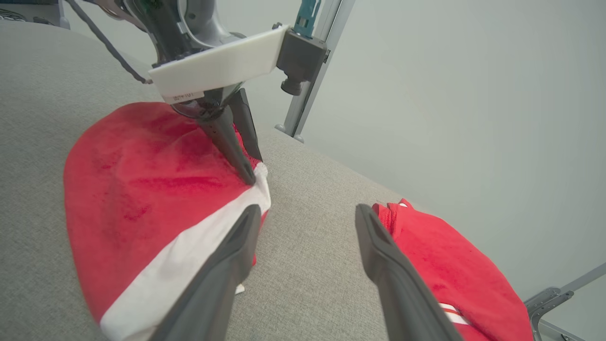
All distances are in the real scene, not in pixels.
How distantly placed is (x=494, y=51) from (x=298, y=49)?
24.35 inches

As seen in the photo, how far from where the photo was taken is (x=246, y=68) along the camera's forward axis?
6.19 inches

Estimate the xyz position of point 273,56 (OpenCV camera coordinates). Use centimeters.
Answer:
(-2.1, -9.4, 16.3)

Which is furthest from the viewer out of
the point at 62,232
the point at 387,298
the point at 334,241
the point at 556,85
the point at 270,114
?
the point at 270,114

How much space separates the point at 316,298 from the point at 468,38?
671mm

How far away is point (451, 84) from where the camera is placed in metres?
0.58

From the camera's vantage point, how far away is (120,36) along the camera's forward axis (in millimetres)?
813

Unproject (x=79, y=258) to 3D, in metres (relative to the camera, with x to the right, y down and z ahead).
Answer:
(-0.157, 0.048, 0.157)

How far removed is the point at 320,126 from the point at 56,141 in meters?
0.63

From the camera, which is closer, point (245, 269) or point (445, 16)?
point (245, 269)

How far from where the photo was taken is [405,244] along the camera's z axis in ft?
0.90

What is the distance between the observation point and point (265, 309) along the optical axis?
0.19 metres

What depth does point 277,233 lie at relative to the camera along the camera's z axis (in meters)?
0.24

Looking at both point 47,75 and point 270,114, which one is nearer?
point 47,75

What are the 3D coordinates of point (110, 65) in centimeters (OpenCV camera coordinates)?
(-34.1, -22.0, 39.9)

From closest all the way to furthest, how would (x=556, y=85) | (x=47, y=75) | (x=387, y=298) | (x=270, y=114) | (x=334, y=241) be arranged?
(x=387, y=298)
(x=334, y=241)
(x=47, y=75)
(x=556, y=85)
(x=270, y=114)

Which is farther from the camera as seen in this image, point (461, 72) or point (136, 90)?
point (461, 72)

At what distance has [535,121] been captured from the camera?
1.819 feet

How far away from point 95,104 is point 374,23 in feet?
2.02

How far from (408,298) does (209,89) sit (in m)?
0.17

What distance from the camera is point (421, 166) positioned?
0.70 m

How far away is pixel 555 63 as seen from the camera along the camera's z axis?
0.49 meters

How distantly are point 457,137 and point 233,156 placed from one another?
25.69 inches
